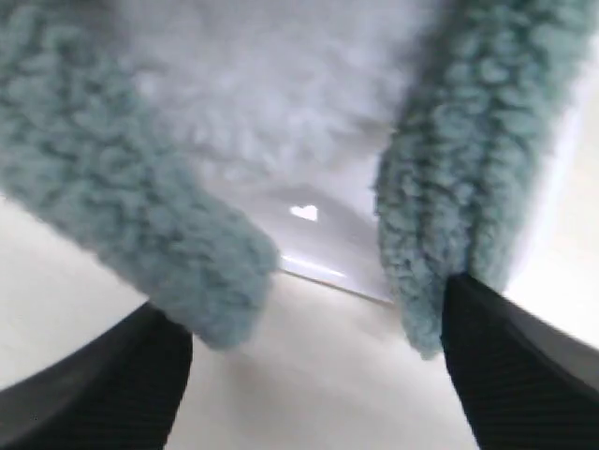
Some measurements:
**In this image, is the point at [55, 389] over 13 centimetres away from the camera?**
No.

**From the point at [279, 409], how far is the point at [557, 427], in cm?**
11.3 centimetres.

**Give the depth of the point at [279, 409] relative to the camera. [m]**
0.166 metres.

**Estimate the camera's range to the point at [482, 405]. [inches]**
3.9 inches.

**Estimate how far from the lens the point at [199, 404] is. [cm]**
16.3 centimetres.

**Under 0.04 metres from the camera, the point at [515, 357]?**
No.

